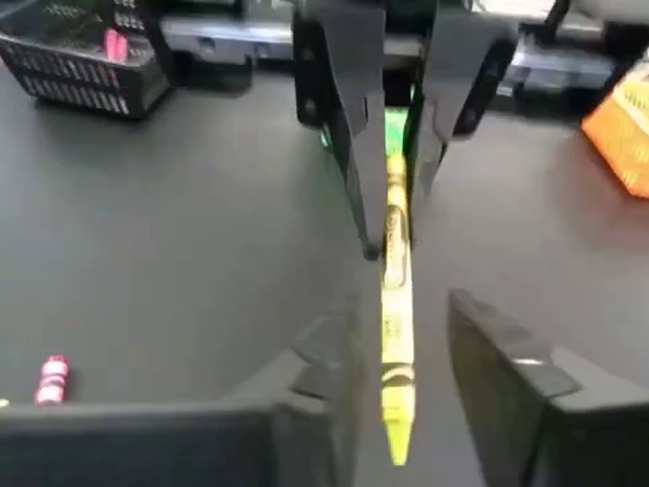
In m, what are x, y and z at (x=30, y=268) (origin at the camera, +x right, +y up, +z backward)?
(-0.154, -0.013, -0.245)

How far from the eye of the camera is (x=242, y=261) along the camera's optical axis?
0.267 meters

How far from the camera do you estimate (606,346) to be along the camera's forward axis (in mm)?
255

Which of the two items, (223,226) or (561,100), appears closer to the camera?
(561,100)

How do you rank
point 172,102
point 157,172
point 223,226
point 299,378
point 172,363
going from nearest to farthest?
point 299,378 → point 172,363 → point 223,226 → point 157,172 → point 172,102

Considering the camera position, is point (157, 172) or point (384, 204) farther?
point (157, 172)

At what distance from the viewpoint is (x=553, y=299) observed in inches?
10.96

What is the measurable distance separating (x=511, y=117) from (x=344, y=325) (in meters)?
0.459

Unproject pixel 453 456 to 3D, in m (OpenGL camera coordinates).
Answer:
(0.060, -0.098, -0.198)

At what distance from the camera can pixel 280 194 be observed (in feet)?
1.045

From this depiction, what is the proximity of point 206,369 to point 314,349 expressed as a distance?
5.97 inches

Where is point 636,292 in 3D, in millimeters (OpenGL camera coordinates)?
(224, -35, -294)

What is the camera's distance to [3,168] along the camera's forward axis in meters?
0.299

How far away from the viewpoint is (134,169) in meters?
0.316

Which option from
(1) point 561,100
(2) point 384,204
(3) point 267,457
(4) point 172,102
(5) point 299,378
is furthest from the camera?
(4) point 172,102

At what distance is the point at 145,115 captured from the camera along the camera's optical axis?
366 mm

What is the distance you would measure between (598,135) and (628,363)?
28.1 cm

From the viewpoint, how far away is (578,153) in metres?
0.432

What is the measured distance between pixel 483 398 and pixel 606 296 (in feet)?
0.864

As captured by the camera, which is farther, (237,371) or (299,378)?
(237,371)

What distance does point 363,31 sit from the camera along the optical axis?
0.442 feet

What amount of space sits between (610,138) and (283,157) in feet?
1.069

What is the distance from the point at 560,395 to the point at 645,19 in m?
0.144
